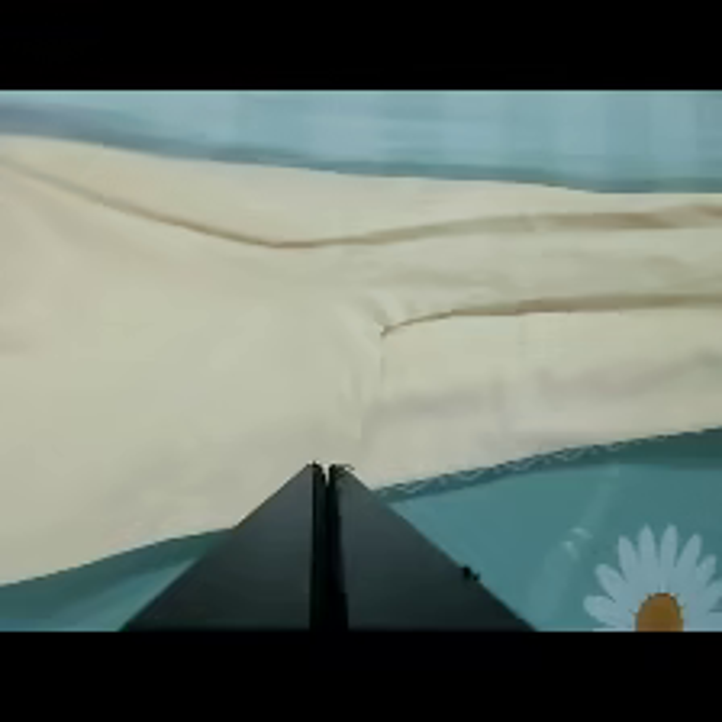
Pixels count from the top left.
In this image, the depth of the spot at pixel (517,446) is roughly 42 cm.
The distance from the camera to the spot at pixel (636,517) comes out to 45 cm.
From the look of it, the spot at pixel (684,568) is 47 cm from the camera.
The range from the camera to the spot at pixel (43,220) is 32 cm.
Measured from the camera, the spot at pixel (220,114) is 36 cm away.
